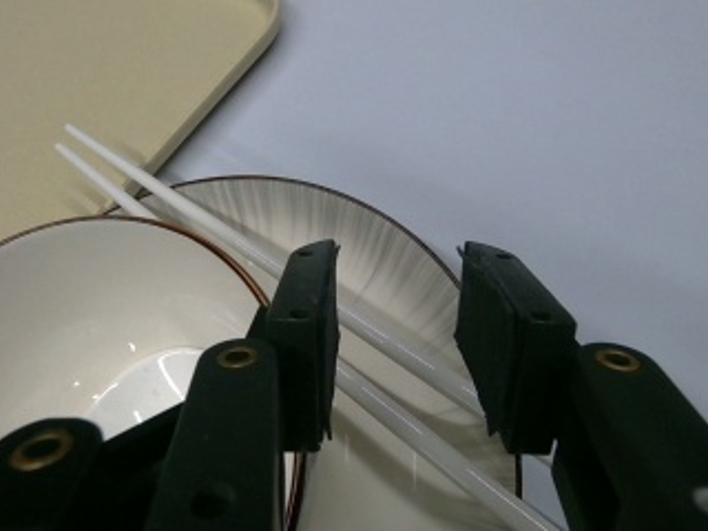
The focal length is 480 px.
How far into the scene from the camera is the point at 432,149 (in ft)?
0.801

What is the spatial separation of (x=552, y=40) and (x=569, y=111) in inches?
1.99

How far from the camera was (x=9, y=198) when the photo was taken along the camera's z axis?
251 mm

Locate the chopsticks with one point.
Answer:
(222, 237)

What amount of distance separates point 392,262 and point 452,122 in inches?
3.47

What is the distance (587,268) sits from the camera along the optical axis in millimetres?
216

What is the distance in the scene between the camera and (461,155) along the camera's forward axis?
0.242m

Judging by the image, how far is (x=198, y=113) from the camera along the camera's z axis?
0.255 metres

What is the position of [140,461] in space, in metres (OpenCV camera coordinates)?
(-0.029, 0.027, 0.066)

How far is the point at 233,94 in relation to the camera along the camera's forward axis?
0.866 feet

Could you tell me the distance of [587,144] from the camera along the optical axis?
24.1 cm

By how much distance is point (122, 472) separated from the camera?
2.52 inches

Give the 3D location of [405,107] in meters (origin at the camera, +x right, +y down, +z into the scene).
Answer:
(0.028, -0.084, 0.255)

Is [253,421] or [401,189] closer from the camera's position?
[253,421]

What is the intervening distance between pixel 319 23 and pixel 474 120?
0.367 feet

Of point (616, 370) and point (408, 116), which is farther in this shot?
point (408, 116)
